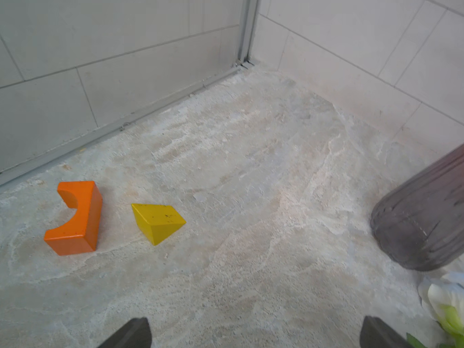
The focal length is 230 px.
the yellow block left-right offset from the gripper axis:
Left by 9.4cm
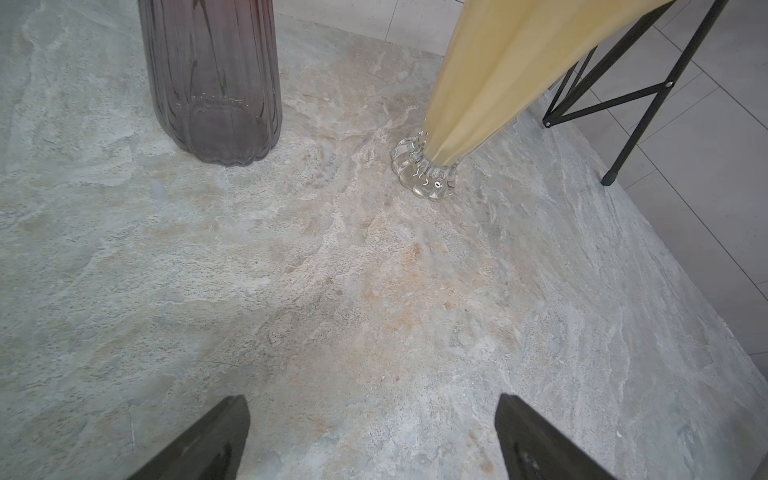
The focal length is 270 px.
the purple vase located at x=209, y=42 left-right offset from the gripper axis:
Left by 10.8cm
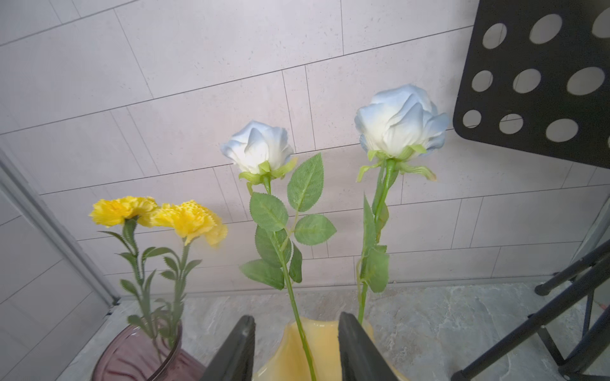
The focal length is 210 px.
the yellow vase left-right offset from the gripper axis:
Left by 1.2cm
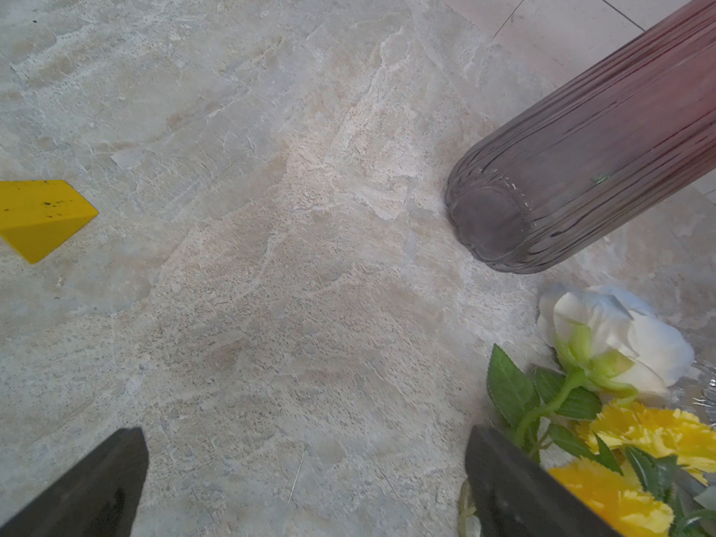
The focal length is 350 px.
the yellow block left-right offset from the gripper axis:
Left by 13.1cm
